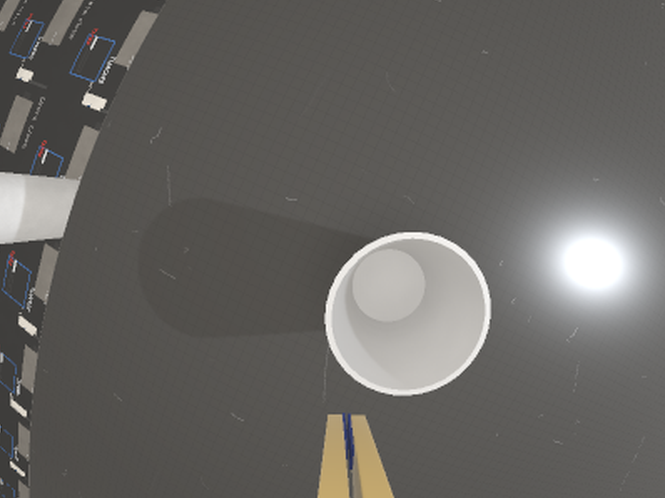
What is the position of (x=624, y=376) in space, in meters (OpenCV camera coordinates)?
(0.271, 0.117, 0.267)

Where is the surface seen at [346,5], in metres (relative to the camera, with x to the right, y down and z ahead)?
(0.012, -0.183, 0.247)

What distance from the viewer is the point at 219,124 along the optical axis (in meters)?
0.257

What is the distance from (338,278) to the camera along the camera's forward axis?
17.5cm

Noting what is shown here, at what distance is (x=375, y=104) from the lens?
254 millimetres

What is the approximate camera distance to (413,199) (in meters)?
0.259

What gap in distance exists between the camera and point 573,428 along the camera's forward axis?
27.2cm

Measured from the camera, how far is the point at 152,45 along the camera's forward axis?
0.252 metres

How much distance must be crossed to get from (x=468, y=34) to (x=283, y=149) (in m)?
0.168

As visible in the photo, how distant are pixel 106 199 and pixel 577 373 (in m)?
0.415

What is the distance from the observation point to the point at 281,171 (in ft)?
0.850

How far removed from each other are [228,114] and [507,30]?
0.227 metres

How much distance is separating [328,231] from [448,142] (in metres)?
0.106

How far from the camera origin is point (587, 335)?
264 mm
